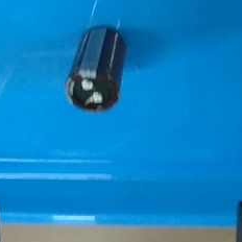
Q1. How wide does the capacitor at <96, 69> measure?
A. 2.8 centimetres
B. 4.5 centimetres
C. 1.7 centimetres
D. 7.4 centimetres
A1. A.

Q2. From this vantage point, how far off is the capacitor at <96, 69>?
A. 83.6 centimetres
B. 21.2 centimetres
C. 10.7 centimetres
D. 42.1 centimetres
A2. B.

